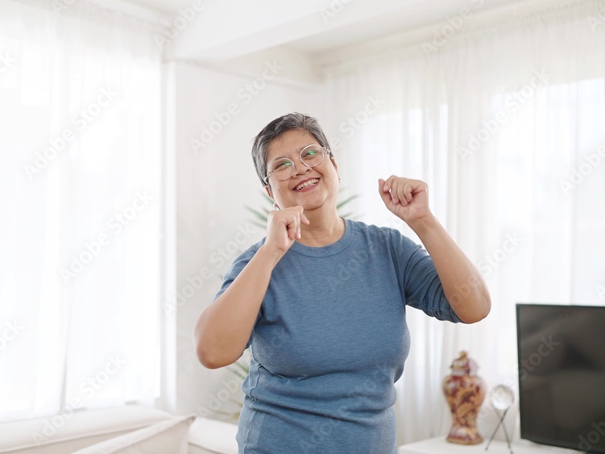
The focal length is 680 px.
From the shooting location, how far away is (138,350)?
3376mm

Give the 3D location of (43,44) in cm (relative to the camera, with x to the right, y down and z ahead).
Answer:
(-119, -83, 306)

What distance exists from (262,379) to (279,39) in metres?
2.23

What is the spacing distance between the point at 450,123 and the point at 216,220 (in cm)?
138

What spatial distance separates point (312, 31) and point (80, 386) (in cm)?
195

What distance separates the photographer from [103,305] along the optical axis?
10.7 ft

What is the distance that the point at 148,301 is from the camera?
3451mm

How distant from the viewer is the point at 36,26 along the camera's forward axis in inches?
120

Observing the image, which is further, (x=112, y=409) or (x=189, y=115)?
(x=189, y=115)

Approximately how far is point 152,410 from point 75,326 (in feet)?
2.24

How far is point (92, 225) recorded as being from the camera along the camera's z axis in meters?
3.22

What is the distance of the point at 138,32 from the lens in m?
3.43

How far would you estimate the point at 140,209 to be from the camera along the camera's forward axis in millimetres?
3434

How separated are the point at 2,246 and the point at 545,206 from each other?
2499mm

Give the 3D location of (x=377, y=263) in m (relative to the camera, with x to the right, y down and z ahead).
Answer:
(0.15, 0.08, 1.41)

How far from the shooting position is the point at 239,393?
3862mm

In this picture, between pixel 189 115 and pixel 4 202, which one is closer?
pixel 4 202

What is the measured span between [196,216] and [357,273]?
2.39m

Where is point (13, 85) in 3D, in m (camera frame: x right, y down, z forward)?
(-1.28, -0.63, 2.95)

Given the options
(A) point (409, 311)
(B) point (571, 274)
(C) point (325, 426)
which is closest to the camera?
(C) point (325, 426)

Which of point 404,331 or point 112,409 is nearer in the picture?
point 404,331

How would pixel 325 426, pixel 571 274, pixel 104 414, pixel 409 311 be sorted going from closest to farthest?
pixel 325 426 < pixel 104 414 < pixel 571 274 < pixel 409 311

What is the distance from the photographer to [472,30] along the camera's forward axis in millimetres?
3575
